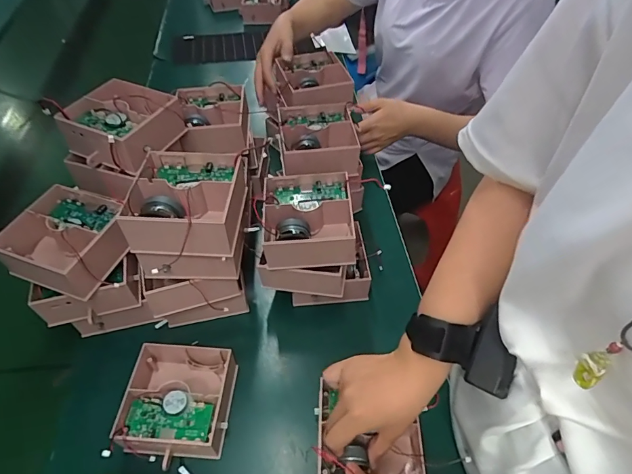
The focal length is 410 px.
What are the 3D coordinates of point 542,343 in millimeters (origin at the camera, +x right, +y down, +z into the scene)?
(161, 76, 292)

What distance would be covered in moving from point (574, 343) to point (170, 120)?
47.0cm

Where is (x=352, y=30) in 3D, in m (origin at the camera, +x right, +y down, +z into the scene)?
(0.119, -0.676, 1.343)

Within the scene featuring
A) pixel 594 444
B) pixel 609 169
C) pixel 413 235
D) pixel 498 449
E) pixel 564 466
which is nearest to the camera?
pixel 609 169

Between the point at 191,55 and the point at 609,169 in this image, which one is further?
the point at 191,55

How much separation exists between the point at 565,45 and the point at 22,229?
51.6 centimetres

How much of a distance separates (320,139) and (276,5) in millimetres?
672

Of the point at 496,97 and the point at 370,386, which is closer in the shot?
the point at 496,97

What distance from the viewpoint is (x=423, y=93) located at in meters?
0.768

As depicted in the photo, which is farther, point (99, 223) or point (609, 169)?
point (99, 223)

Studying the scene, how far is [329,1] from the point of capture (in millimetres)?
767

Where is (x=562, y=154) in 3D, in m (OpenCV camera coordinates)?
(0.170, -0.057, 0.284)

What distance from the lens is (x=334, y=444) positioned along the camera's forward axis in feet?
1.205

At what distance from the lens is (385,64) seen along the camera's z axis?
0.831 meters

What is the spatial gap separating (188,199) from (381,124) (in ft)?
1.242

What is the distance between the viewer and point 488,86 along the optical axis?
0.712 meters

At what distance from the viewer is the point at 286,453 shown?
1.429 feet

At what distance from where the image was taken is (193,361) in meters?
0.478

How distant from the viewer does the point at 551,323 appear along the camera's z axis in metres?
0.282

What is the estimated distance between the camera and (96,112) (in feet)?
1.602

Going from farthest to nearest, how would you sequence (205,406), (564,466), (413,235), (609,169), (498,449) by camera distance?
(413,235) → (205,406) → (498,449) → (564,466) → (609,169)

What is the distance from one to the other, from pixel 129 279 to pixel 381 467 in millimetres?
347

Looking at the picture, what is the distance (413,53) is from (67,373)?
2.390ft
